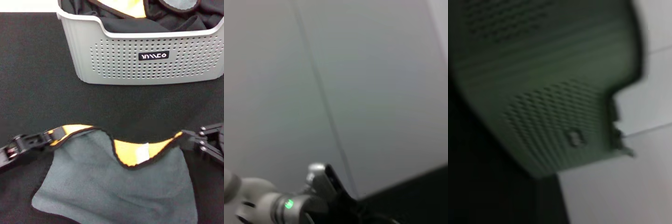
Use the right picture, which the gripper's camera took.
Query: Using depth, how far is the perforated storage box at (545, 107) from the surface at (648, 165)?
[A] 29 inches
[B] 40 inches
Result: [A]
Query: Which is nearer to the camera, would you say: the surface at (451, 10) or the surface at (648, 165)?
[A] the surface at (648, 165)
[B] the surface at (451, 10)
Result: [B]
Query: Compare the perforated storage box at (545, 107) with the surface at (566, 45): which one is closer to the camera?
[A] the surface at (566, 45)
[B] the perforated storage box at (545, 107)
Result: [A]
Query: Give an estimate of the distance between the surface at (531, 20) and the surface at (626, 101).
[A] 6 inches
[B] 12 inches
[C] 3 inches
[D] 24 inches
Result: [D]
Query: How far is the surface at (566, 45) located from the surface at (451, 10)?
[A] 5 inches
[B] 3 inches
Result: [A]
